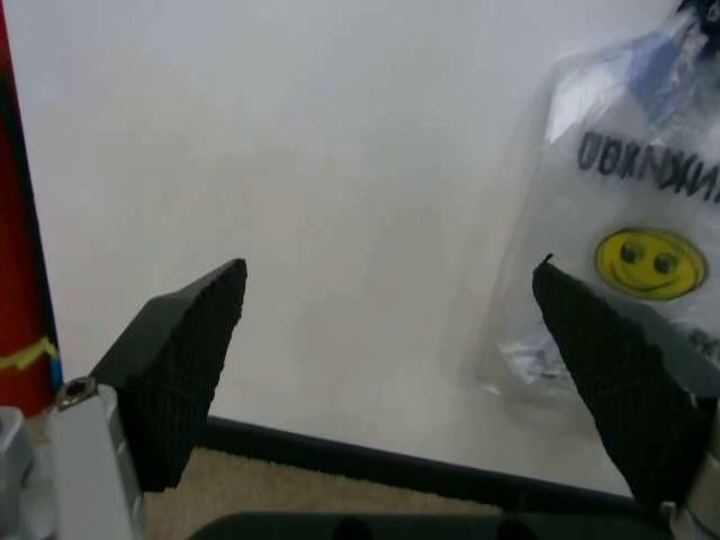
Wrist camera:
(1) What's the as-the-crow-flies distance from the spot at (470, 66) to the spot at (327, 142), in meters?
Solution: about 0.180 m
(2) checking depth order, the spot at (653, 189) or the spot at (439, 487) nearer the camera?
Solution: the spot at (653, 189)
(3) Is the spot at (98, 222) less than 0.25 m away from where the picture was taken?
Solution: no
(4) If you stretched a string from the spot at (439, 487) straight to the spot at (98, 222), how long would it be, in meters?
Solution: about 0.600 m
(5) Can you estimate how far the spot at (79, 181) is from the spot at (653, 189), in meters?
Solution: about 0.716 m
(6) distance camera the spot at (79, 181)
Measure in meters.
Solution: about 0.478 m
